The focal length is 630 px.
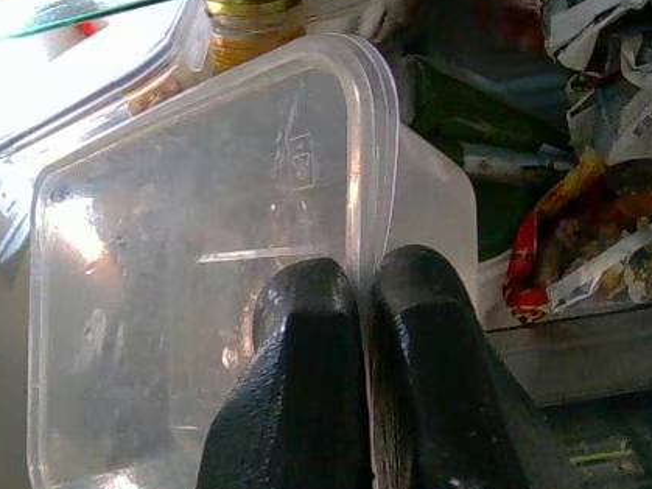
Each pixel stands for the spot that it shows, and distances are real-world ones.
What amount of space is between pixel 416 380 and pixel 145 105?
323mm

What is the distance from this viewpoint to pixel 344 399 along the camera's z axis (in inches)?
2.57

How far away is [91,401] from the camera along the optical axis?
0.190 metres

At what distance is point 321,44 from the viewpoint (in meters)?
0.113

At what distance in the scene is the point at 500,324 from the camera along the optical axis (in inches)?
16.46

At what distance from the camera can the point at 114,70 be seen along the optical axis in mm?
348

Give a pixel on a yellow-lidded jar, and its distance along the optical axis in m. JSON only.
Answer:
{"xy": [254, 17], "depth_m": 0.389}

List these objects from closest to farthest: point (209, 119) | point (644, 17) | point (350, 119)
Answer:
point (350, 119) → point (209, 119) → point (644, 17)

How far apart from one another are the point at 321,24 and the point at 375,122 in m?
0.344

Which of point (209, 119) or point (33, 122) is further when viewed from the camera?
point (33, 122)

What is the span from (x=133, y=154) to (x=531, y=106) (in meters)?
0.319

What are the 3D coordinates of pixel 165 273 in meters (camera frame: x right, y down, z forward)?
(-0.046, 0.008, 0.181)

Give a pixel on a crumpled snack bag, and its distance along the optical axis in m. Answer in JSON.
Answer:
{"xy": [587, 243], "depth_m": 0.385}

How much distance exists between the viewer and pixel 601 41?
0.348 m

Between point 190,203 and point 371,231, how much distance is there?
0.078 metres

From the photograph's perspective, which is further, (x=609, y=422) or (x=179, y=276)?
(x=609, y=422)

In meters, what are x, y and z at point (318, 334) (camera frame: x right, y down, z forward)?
(-0.001, 0.010, 0.073)

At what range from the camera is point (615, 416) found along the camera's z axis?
1.554 ft

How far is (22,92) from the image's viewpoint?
0.360 metres

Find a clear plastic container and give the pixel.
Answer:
[199,330]
